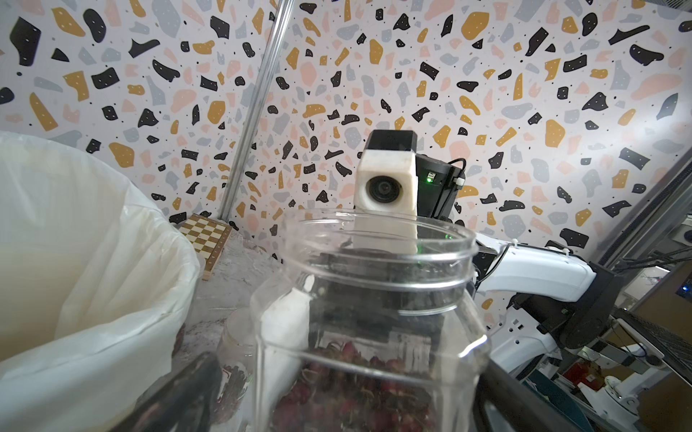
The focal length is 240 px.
To aim the arm at the jar at [342, 348], jog it 0 in to the right and 1 in up.
Relative to my fingers, the white bag at [99, 267] is on my left.
Counting only the direction the gripper points, the white bag at [99, 267] is ahead of the jaw tips by 5 in.
